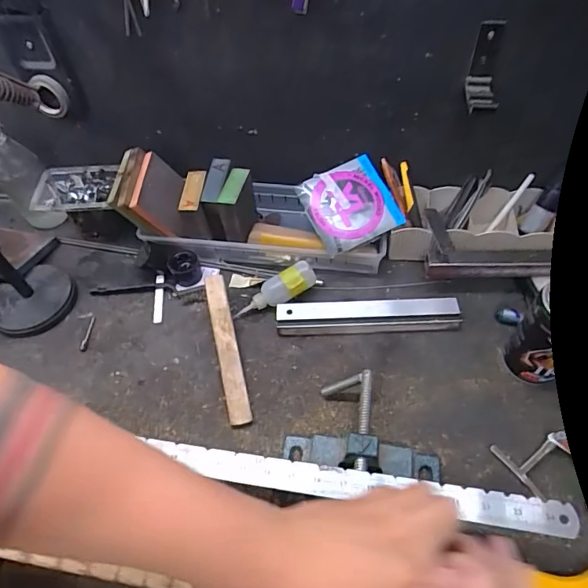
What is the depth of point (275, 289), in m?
0.575
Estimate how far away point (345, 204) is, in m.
0.584
